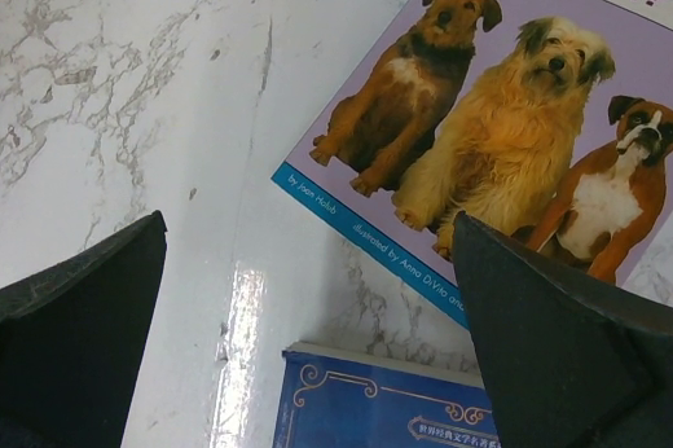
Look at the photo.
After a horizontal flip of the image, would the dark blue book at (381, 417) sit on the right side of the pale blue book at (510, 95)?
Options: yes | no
yes
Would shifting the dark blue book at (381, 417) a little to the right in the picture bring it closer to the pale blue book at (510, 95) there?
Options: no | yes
yes
